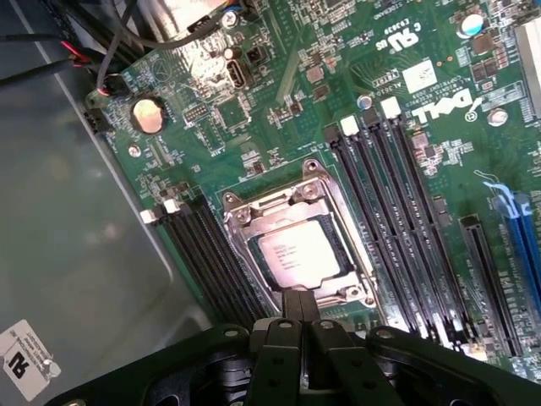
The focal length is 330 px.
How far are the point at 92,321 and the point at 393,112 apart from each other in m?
0.18

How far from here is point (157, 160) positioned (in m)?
0.21

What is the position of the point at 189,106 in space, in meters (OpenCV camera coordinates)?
(-0.047, -0.058, 0.194)

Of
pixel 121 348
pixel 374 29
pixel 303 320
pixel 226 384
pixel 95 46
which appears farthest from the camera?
pixel 95 46

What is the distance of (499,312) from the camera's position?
0.619 ft

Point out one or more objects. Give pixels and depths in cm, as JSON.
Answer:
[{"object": "coin battery", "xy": [147, 114], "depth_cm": 19.7}, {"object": "silver cpu cover", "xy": [263, 205], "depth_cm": 19.8}, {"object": "green motherboard", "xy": [279, 101], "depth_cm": 18.0}, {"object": "grey case wall", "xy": [68, 237], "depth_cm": 17.5}]

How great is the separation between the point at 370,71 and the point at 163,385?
158 mm

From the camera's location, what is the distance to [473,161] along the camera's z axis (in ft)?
0.55

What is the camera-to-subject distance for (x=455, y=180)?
0.17 m

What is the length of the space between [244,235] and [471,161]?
13.1cm

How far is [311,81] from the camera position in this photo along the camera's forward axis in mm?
171

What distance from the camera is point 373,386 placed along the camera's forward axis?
7.5 centimetres

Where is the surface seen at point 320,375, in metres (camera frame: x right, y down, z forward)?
(0.015, 0.049, 0.096)

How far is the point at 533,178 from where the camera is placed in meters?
0.16

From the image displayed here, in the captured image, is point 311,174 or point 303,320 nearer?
point 303,320

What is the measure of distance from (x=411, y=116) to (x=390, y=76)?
2.2 cm

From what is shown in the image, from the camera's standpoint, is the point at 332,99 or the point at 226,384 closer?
the point at 226,384

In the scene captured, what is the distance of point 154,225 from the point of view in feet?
0.70
